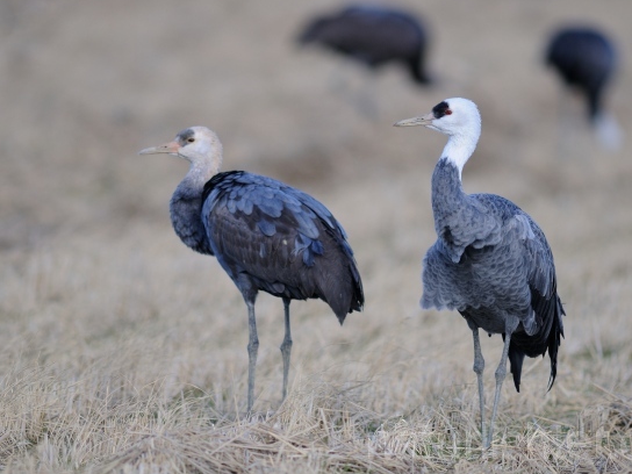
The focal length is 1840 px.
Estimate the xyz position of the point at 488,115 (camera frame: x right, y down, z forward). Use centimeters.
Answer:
(283, -199, 3014)

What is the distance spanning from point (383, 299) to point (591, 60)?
13856 mm

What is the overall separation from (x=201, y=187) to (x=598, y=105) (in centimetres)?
1925

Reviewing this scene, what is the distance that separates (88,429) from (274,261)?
69.2 inches

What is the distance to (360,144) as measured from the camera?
87.4 feet

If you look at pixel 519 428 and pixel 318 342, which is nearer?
pixel 519 428

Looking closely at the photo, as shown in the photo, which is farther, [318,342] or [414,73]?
[414,73]

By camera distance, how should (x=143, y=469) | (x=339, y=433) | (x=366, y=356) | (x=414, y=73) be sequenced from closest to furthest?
(x=143, y=469) → (x=339, y=433) → (x=366, y=356) → (x=414, y=73)

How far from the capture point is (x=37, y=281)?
14.0m

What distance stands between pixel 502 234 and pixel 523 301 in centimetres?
49

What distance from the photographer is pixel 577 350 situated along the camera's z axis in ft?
44.2

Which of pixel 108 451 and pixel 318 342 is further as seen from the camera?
pixel 318 342

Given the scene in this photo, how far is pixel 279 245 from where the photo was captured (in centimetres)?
986

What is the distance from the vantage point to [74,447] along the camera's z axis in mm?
8212

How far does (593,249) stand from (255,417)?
35.5 feet

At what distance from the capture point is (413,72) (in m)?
29.7

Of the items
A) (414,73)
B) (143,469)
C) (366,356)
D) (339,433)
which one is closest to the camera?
(143,469)

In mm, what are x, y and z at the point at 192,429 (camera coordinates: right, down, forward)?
(-564, 877, 8376)

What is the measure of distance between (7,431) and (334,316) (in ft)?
20.2

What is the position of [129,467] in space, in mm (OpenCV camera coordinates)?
(-755, 934, 7438)

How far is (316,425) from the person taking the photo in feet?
28.3

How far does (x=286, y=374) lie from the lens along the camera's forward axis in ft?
34.1

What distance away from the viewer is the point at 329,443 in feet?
28.0
